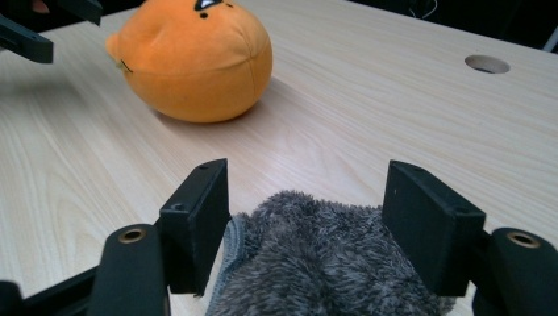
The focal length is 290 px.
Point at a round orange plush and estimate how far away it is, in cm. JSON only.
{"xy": [188, 48], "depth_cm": 21.5}
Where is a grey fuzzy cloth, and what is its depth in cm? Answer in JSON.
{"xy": [337, 283], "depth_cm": 12.6}
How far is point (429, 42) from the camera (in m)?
0.400
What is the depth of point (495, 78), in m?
0.328
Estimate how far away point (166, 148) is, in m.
0.260
